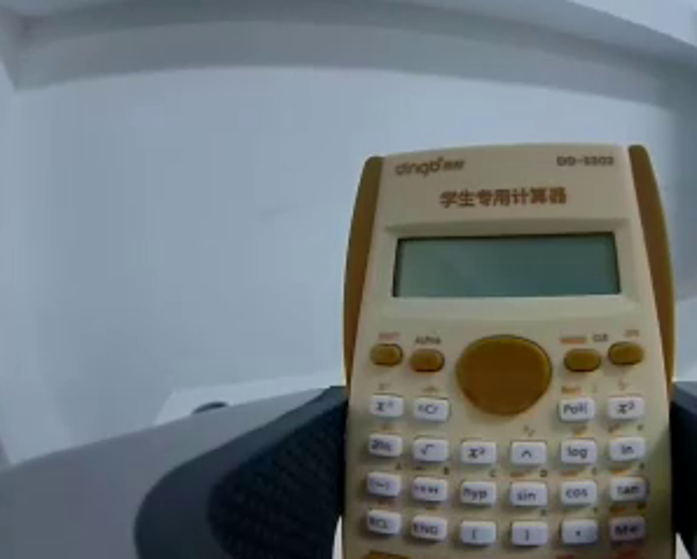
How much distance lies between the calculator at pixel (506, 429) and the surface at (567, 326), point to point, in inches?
1.2
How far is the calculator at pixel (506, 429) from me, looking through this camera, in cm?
8.4
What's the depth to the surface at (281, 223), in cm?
72.4
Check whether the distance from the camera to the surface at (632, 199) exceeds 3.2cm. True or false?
True.
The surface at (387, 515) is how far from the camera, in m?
0.093
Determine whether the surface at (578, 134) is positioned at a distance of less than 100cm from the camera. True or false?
True.
